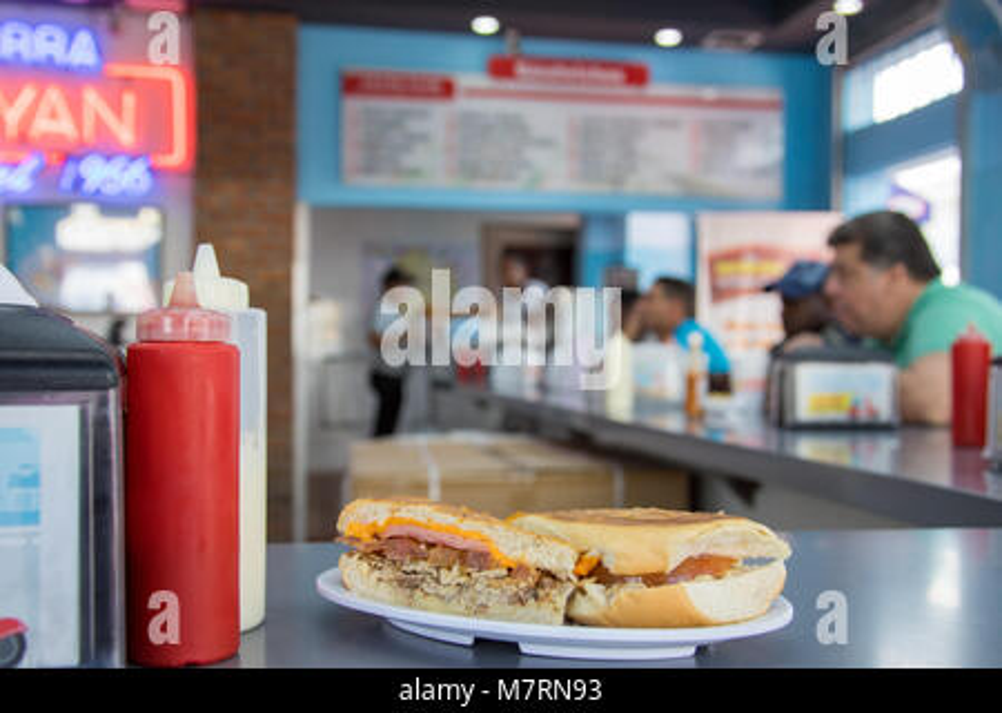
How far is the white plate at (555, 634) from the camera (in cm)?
57.9
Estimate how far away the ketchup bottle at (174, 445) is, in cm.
53.4
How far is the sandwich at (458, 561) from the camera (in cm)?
61.5
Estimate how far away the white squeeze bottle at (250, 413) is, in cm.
61.7
